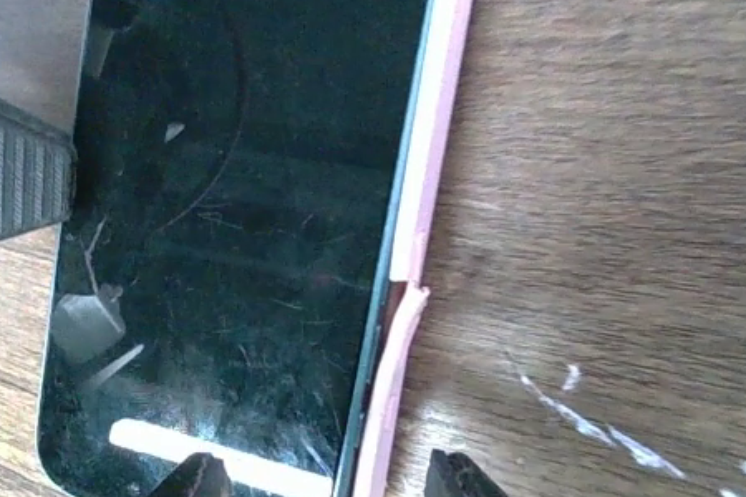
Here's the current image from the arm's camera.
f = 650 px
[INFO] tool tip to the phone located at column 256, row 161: 59 mm
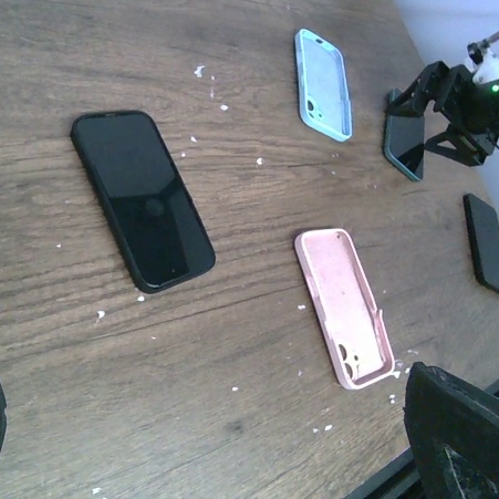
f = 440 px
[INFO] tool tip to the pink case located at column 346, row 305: 367 mm
